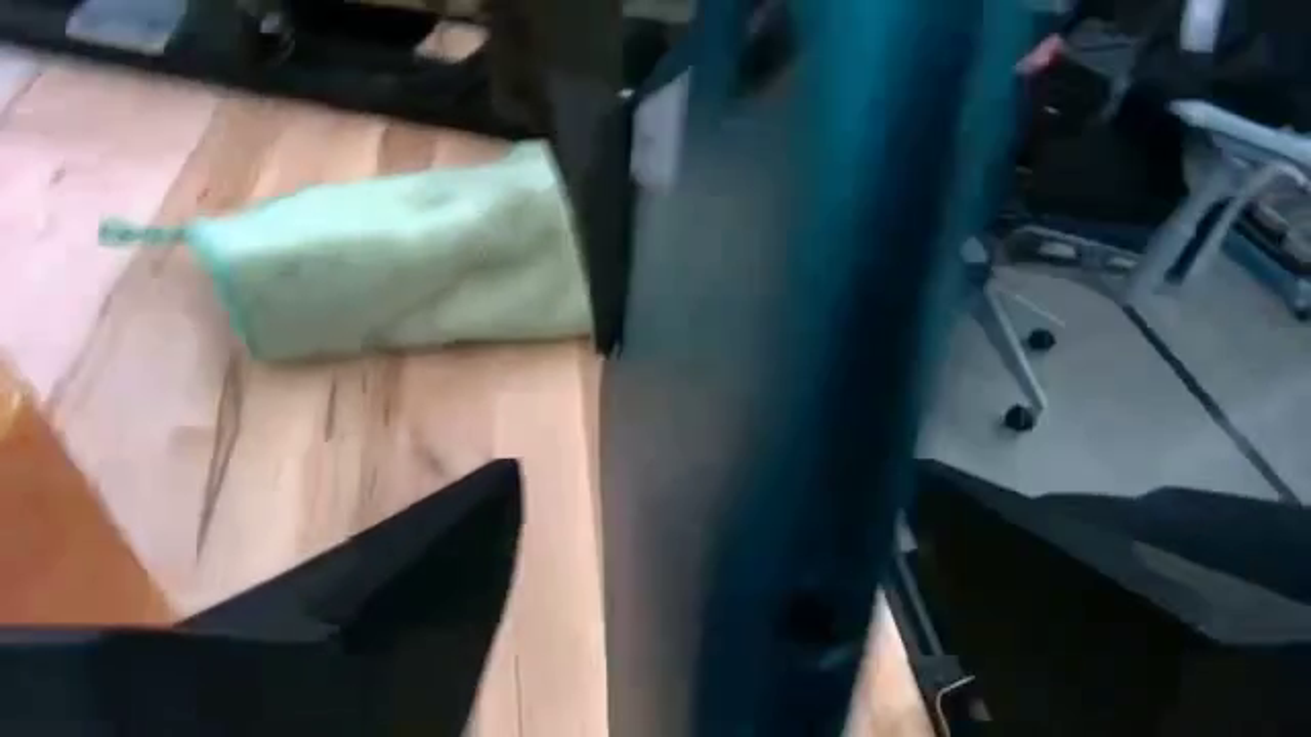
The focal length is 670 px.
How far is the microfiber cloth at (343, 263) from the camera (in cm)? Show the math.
True span ≈ 8.4 cm
Endpoints: (329, 184), (360, 351)
Span in pixels = √((360 - 329)² + (351 - 184)²) = 170 px
Depth = focal length · true span / span in pixels = 670 · 8.4 / 170 = 33.1 cm
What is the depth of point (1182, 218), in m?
1.34
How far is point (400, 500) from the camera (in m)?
0.30
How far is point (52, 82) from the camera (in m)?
0.42
